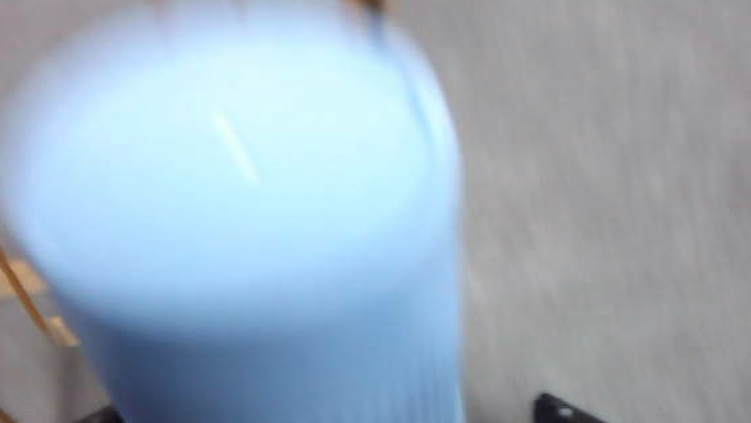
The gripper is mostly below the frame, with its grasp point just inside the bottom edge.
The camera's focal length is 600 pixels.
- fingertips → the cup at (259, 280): 6.2 cm.
